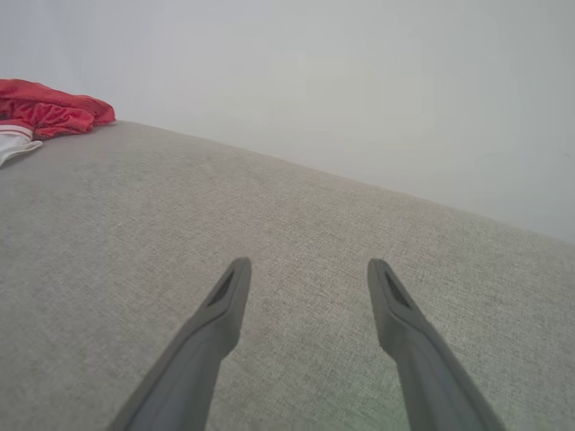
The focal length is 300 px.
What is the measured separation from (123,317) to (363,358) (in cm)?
13.2

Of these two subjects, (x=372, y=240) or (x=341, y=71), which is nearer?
(x=372, y=240)

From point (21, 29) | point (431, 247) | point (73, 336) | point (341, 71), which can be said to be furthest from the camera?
point (21, 29)

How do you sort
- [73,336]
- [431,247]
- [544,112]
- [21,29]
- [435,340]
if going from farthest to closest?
[21,29], [544,112], [431,247], [73,336], [435,340]

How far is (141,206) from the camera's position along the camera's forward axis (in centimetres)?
25.9

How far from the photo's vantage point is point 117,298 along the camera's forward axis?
0.591ft

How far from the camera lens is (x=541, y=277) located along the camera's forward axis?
0.188m

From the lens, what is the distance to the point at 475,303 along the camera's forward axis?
6.67 inches

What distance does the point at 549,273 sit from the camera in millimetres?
192

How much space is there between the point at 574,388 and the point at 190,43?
603 millimetres

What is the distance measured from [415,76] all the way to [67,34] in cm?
79.7

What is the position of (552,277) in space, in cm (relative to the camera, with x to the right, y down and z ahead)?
(18.0, 4.2, 18.8)

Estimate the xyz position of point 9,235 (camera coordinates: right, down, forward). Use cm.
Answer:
(-21.2, 1.5, 23.3)

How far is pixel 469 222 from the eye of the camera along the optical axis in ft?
0.787

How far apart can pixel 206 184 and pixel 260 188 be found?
0.053 m

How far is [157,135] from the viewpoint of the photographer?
0.419 metres

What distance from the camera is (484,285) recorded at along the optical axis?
7.12 inches

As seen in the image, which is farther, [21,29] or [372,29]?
[21,29]

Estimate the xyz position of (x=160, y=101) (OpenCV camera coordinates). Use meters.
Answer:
(-0.260, -0.234, 0.621)

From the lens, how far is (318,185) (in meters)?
0.289

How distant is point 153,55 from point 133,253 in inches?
19.95

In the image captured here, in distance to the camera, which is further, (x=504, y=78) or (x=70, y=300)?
(x=504, y=78)

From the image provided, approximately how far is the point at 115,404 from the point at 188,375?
0.095m
